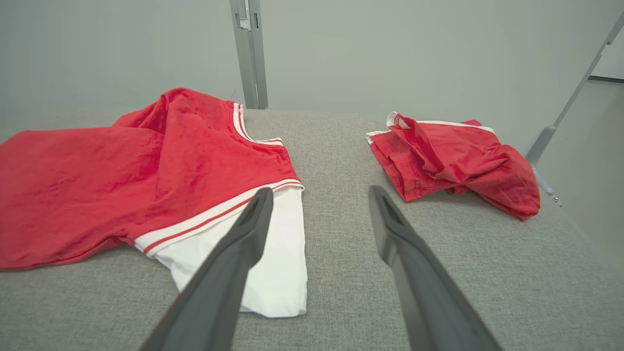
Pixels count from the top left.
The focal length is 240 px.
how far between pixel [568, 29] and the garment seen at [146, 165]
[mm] 1005 mm
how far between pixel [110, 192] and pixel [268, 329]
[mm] 212 mm
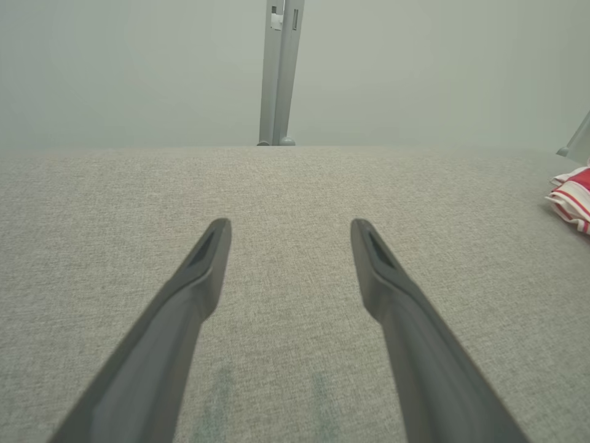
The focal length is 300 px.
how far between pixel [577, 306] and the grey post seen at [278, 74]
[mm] 584 mm
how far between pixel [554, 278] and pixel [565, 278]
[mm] 11 mm
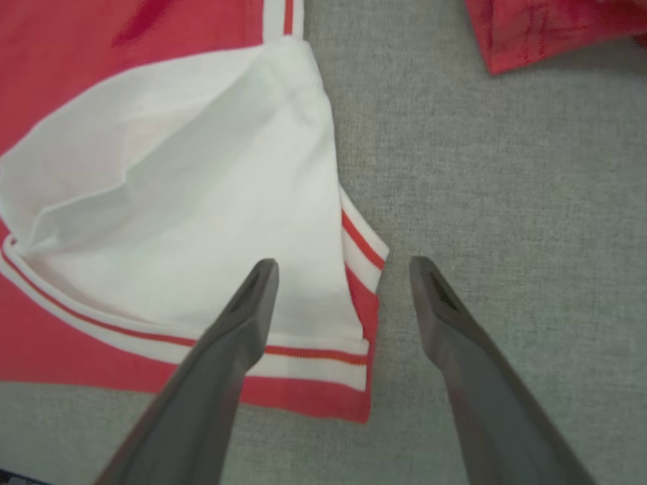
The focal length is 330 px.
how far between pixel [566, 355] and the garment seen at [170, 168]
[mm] 168 mm
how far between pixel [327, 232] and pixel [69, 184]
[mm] 117 mm
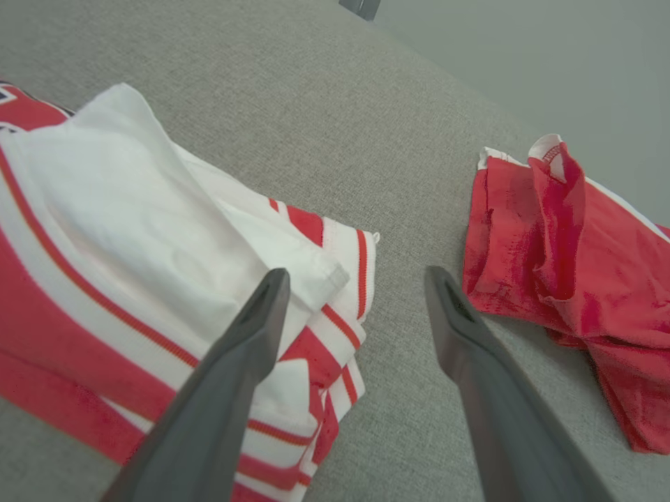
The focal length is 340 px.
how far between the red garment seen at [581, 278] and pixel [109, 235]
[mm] 207 mm
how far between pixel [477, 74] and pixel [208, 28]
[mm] 498 mm
